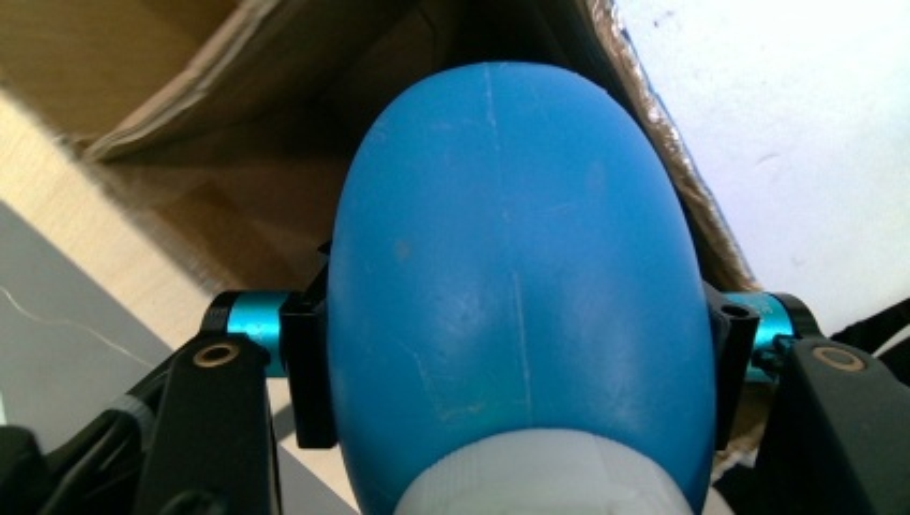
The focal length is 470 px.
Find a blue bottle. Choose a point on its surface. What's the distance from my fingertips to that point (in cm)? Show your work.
Where the fingertips would meet: at (495, 288), depth ≈ 11.4 cm
Blue bottle: at (516, 290), depth ≈ 6.6 cm
Ahead = object depth - fingertip depth = 6.6 - 11.4 = -4.8 cm
Right of the fingertips ≈ -0.1 cm
Down from the fingertips ≈ -0.3 cm
Total distance = √(ahead² + right² + down²) = √((-4.8)² + (-0.1)² + (-0.3)²) = 4.8 cm
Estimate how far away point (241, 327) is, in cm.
8.3
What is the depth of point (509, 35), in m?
0.229
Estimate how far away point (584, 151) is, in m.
0.072
